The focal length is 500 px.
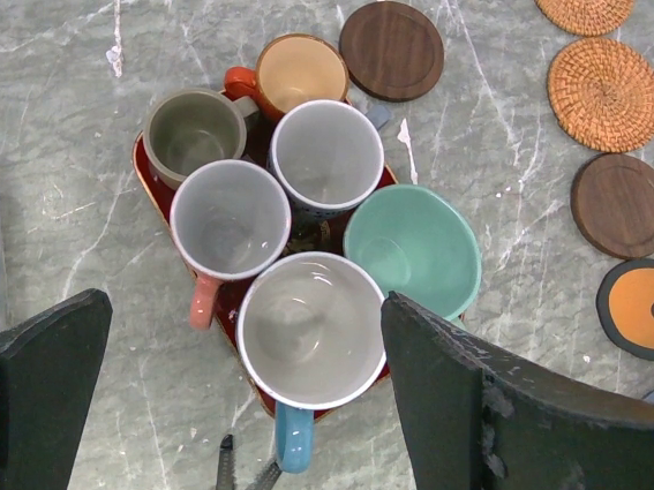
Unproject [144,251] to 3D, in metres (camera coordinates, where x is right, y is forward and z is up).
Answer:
(-0.133, 0.350, -0.005)

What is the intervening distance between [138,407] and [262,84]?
0.237 metres

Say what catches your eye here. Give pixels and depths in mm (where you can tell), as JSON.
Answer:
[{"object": "black orange-faced coaster", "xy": [648, 308], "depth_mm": 438}, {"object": "red tray", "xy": [148, 168]}]

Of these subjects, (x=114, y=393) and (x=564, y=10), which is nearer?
(x=114, y=393)

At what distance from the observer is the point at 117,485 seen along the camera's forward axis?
12.58 inches

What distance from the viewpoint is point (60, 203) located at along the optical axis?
0.341 m

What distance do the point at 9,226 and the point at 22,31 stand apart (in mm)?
155

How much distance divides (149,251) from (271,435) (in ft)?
0.517

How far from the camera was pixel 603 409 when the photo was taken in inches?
2.72

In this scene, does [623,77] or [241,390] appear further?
[623,77]

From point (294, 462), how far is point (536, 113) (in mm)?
352

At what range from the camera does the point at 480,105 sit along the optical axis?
0.438m

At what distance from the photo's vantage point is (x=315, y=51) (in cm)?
34.6

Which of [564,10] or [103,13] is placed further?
[564,10]

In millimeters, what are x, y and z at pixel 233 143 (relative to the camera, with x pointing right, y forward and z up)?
(-65, 336, 70)

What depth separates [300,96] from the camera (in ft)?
1.107

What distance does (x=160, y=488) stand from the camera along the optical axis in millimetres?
326

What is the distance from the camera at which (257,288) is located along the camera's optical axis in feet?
0.861
